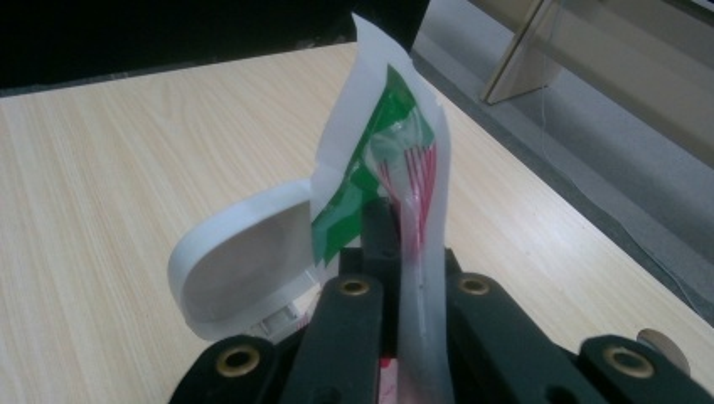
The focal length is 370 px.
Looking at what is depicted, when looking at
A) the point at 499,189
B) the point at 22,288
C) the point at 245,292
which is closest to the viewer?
the point at 245,292

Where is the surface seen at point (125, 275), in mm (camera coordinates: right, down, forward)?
(-177, 56, 279)

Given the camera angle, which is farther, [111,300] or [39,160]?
[39,160]

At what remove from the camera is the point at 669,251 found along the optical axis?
1.400 m

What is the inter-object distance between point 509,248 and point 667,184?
182.0 centimetres

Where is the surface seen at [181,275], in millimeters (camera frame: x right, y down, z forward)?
(-55, 23, 114)

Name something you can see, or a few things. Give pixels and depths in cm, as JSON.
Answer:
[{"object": "lid", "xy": [239, 260], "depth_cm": 12.9}]

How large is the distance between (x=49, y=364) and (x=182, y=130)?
23.4 cm

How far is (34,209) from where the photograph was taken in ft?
0.967

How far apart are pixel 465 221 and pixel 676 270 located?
4.774 ft

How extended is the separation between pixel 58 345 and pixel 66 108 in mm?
247

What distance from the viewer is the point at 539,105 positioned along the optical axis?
1846mm

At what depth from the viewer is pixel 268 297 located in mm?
169

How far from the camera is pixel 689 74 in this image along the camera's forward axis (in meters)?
1.163

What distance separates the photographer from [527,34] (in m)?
1.435

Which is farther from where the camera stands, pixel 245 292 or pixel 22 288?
pixel 22 288

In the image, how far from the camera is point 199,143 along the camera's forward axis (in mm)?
377

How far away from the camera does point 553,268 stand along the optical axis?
0.375m
